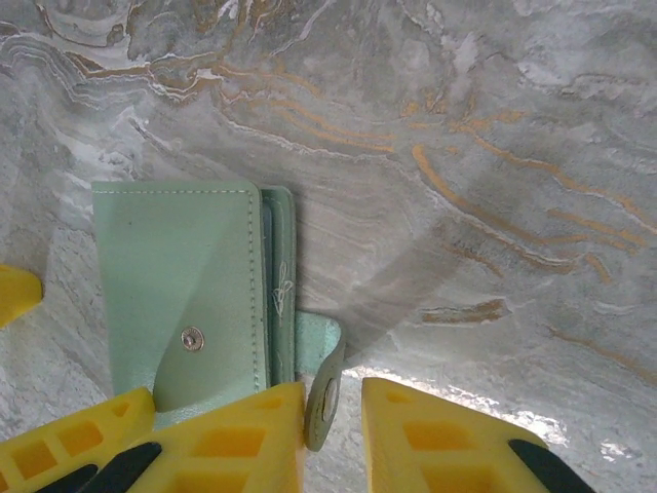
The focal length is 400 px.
Operator: For this image, determine the depth of the metal snap at x=192, y=339. I need it in metres.
Robot: The depth of the metal snap at x=192, y=339 is 0.133 m.
Operator: Which sits further from the lens, the point at x=370, y=414 or the point at x=478, y=357?
Robot: Of the point at x=478, y=357 and the point at x=370, y=414, the one sitting further away is the point at x=478, y=357.
Operator: Give the depth of the point at x=263, y=197 relative to the camera. I need it in metres.
Robot: From the viewpoint of this photo, the point at x=263, y=197 is 0.130 m away.
Operator: Give the 3D distance separating the metal snap at x=192, y=339 and the point at x=478, y=357. I need it in metres.
Robot: The metal snap at x=192, y=339 and the point at x=478, y=357 are 0.091 m apart.
Operator: The point at x=86, y=303 — depth? I need it in metres.
Robot: Relative to the camera, the point at x=86, y=303 sits at a depth of 0.178 m.
